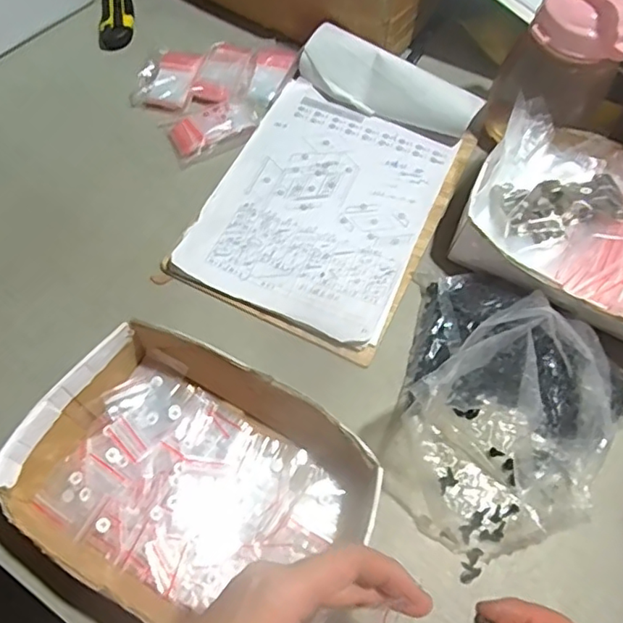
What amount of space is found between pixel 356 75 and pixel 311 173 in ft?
0.43

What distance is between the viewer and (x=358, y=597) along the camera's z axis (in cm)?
32.5

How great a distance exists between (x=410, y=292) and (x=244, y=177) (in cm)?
21.0

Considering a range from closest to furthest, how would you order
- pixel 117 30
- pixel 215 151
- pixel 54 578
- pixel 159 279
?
pixel 54 578, pixel 159 279, pixel 215 151, pixel 117 30

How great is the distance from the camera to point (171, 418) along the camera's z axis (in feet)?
1.56

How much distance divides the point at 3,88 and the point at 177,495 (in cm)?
46.3

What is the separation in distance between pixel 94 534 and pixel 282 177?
0.38 m

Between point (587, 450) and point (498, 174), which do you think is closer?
point (587, 450)

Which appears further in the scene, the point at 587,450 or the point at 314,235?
the point at 314,235

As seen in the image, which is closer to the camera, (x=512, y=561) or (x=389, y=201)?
(x=512, y=561)

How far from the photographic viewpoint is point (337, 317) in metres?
0.53

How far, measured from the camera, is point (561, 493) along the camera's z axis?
46.8cm

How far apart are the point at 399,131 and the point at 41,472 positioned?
0.49m

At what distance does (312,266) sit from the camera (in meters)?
0.56

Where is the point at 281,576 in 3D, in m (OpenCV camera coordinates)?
(-0.016, 0.140, 0.303)

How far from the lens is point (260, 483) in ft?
1.52

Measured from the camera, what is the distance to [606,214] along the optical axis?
0.56 metres

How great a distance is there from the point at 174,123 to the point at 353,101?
200 mm

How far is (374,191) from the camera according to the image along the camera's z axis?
1.976 feet

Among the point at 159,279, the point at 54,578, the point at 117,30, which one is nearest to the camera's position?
the point at 54,578

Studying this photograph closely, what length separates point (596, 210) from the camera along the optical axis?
0.57 m

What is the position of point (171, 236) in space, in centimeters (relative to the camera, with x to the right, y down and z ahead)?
(-13.8, -7.4, 56.4)

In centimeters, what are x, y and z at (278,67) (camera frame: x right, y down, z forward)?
(-3.9, -28.7, 67.6)
